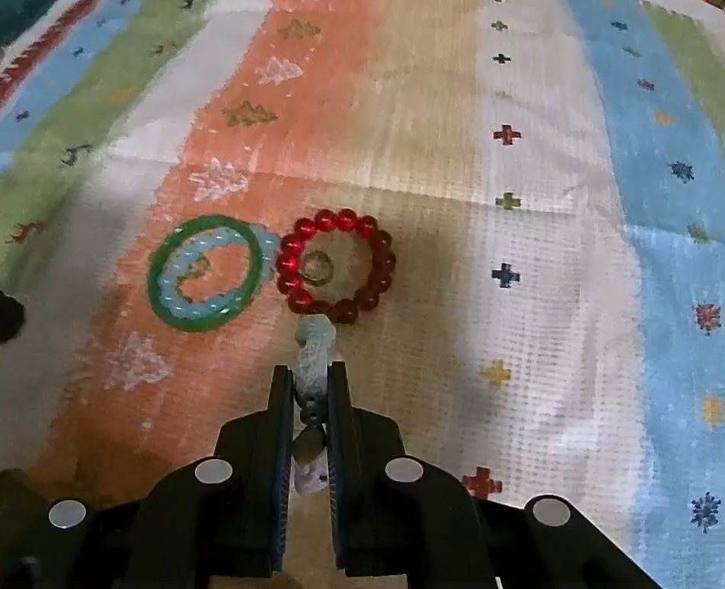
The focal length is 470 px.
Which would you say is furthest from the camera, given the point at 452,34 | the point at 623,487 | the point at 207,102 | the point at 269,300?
the point at 452,34

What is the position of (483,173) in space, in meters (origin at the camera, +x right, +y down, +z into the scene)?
(0.081, -0.079, 0.297)

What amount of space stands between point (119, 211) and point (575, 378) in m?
0.305

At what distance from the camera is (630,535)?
18.2 cm

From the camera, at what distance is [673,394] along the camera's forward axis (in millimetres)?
217

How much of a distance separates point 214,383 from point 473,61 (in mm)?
329

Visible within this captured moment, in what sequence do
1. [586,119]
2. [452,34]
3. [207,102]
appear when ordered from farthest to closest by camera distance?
[452,34] → [207,102] → [586,119]

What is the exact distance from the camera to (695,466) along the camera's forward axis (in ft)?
0.646

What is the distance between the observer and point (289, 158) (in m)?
0.311

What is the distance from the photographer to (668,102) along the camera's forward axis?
13.14 inches

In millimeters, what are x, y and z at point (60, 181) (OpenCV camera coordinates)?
(-240, -89, 313)

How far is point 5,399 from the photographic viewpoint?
222 millimetres

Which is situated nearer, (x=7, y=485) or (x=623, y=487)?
(x=7, y=485)

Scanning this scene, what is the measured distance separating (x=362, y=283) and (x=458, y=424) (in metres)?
0.094

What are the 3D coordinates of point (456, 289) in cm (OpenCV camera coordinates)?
(5.2, -0.2, 25.6)

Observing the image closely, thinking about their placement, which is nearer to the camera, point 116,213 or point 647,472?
point 647,472

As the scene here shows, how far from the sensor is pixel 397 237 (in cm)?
27.6

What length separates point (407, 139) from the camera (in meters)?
0.317

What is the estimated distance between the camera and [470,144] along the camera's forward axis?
0.312m

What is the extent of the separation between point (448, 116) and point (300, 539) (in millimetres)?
293

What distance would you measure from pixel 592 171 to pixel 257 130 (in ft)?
0.800

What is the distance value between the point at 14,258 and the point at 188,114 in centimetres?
18.0

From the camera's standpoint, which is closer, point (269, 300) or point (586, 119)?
point (269, 300)
